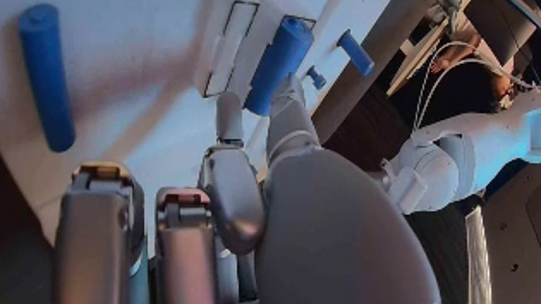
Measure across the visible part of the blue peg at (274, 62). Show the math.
Physical size ~ 2.1 cm
Edge pixels: (263, 57), (294, 73)
Size in pixels = sqrt((294 - 263)**2 + (73 - 57)**2) = 35 px
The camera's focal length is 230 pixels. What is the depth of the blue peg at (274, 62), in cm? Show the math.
Depth = focal length * physical size / size in pixels = 230 * 2.1 / 35 = 13.8 cm
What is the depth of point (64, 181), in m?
0.104
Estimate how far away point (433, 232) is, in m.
1.752
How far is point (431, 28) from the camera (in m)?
1.312
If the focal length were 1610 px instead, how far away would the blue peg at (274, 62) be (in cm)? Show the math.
Depth = focal length * physical size / size in pixels = 1610 * 2.1 / 35 = 96.6 cm
